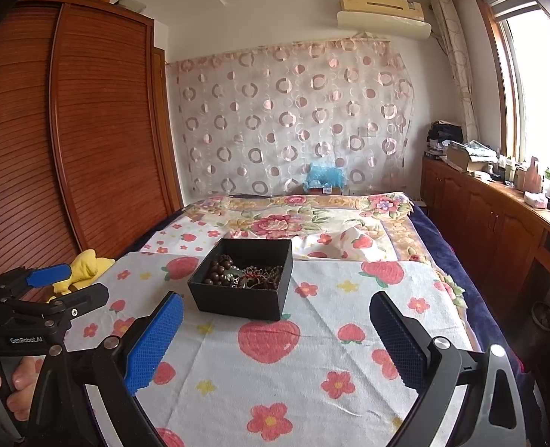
How far from the surface at (244, 241) is the strawberry-print cloth at pixel (315, 370) (cm)? Round it. roughly 24 centimetres
Which of these is closer to the viewer: the black open box at pixel (240, 299) or the wooden wardrobe at pixel (90, 146)? The nearer one is the black open box.
the depth at the yellow plush toy at pixel (83, 270) (cm)? Round it. 52 centimetres.
